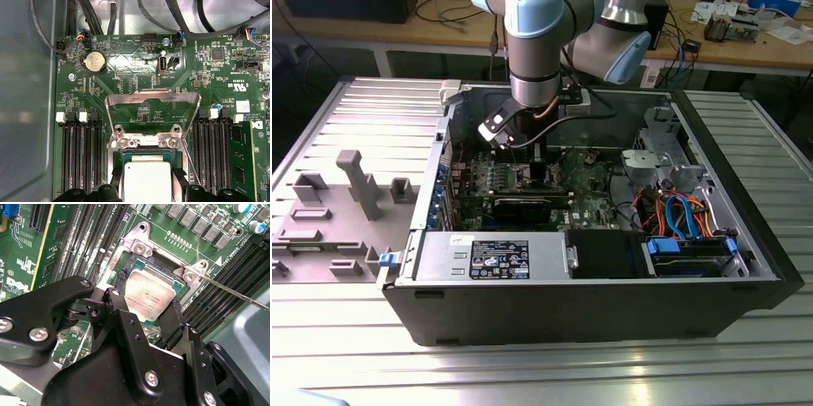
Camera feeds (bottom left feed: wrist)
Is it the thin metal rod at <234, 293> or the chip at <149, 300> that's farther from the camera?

chip

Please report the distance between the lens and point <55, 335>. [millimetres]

65

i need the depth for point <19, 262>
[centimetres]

14.2

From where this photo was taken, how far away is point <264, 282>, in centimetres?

14.3

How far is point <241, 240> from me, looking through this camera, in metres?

0.126

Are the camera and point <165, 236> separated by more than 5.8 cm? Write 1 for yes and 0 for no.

1

